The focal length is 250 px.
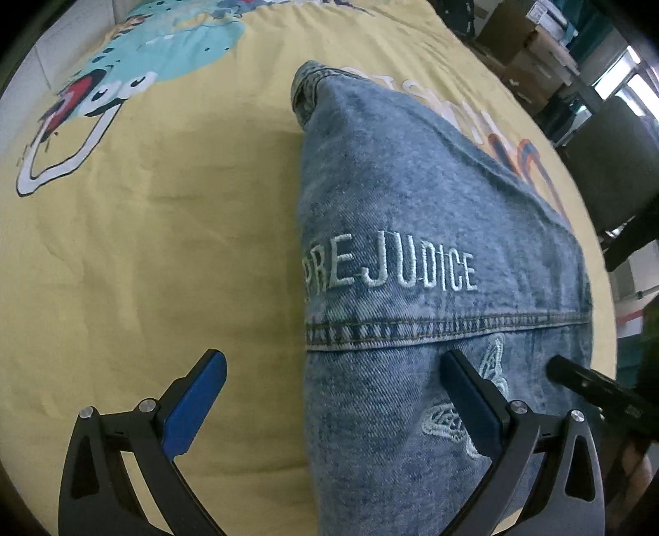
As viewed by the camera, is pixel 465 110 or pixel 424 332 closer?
pixel 424 332

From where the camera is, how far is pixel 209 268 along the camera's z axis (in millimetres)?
153

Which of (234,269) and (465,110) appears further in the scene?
(465,110)

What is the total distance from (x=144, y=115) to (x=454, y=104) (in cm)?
40.8

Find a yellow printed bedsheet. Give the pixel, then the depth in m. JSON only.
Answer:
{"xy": [165, 206], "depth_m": 0.158}

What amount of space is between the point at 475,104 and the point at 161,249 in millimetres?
474

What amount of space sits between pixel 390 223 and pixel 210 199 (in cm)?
13.5

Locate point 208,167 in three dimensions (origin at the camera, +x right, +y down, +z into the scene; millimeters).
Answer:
(-98, -88, 173)

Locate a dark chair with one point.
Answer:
(610, 165)

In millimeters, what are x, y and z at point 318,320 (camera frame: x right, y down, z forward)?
(-5, 17, 100)

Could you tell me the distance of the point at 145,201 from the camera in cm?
15.6

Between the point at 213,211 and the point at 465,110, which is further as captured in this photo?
the point at 465,110

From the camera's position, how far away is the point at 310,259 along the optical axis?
0.112 metres

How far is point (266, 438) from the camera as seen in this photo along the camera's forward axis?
0.428 ft

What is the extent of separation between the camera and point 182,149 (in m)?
0.174

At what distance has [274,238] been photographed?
0.546ft

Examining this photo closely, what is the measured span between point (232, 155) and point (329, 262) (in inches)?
5.70

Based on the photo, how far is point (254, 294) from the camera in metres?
0.154

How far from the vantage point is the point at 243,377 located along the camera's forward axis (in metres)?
0.139
